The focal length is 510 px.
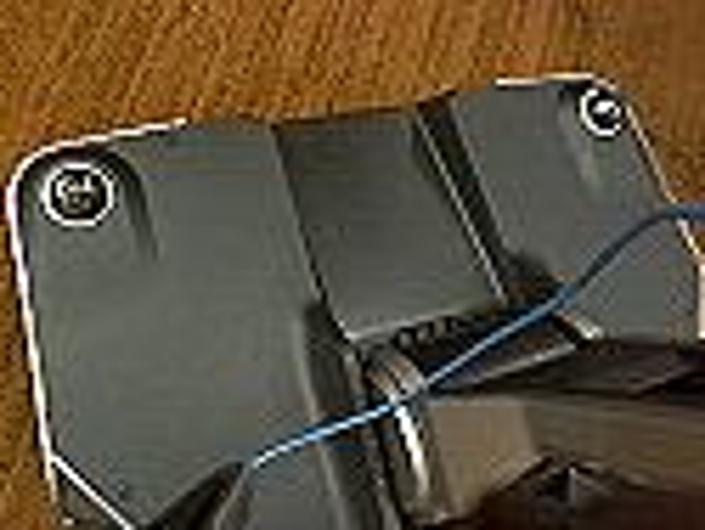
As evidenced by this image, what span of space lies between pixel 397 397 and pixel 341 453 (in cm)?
8.5

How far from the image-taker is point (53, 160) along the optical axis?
40.4 cm

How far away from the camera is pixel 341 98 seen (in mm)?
800

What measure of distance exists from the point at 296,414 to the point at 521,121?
0.38 m

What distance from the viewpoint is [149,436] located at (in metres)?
0.38

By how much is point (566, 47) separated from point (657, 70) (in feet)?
0.70

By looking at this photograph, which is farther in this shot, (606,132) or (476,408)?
(606,132)

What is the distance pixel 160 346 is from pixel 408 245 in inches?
9.72

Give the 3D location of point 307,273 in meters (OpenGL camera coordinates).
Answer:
(-0.039, -0.007, -0.437)

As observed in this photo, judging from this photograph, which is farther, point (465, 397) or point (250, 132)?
point (250, 132)

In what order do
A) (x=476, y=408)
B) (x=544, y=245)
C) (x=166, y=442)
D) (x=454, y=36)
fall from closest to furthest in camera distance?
(x=476, y=408) < (x=166, y=442) < (x=544, y=245) < (x=454, y=36)

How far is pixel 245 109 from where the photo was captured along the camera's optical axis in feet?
2.44

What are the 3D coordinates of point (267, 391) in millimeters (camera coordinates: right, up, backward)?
(-67, -100, -401)

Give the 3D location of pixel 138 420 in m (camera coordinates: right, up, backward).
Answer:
(-0.162, -0.118, -0.379)

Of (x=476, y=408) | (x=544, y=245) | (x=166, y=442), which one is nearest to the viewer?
(x=476, y=408)

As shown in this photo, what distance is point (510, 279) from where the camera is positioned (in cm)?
50.0

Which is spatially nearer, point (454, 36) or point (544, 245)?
point (544, 245)

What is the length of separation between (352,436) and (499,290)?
21.2 cm

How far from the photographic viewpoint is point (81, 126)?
2.198ft

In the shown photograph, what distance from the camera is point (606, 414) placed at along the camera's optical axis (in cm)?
23.2

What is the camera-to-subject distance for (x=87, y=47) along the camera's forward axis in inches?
27.01

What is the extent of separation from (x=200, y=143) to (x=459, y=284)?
275mm

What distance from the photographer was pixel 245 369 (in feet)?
1.32
